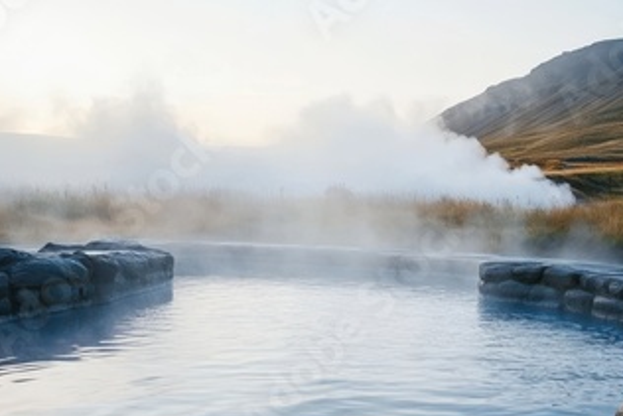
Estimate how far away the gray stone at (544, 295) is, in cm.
931.6
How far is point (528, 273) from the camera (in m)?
9.531
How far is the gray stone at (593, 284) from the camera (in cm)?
858.6
